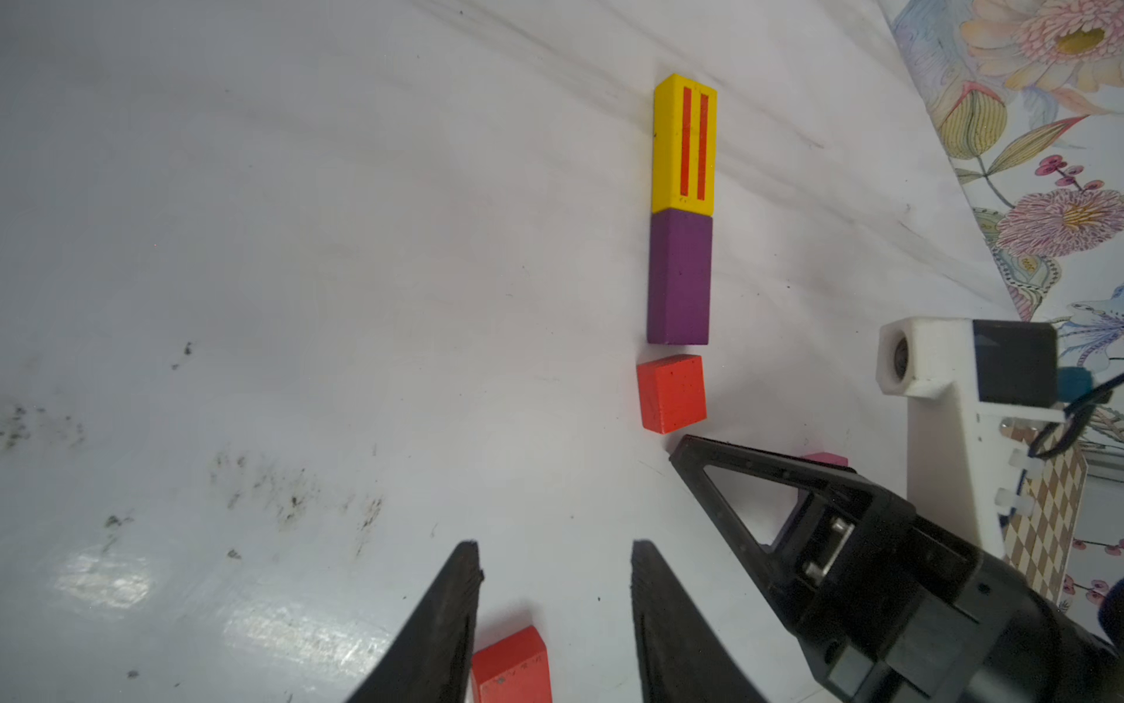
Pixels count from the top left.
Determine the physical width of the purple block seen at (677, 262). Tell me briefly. About 0.030m across.
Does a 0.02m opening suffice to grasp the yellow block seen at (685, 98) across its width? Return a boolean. false
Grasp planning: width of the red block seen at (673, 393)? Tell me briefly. It's about 0.032m across.
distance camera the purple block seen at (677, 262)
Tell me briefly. Looks like 0.184m.
